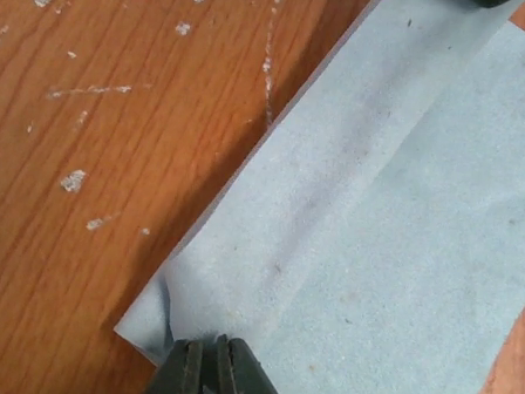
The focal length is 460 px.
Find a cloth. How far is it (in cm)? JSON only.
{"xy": [374, 246], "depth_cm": 11.0}
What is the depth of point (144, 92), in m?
0.12
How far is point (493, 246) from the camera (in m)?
0.11
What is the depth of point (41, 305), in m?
0.10
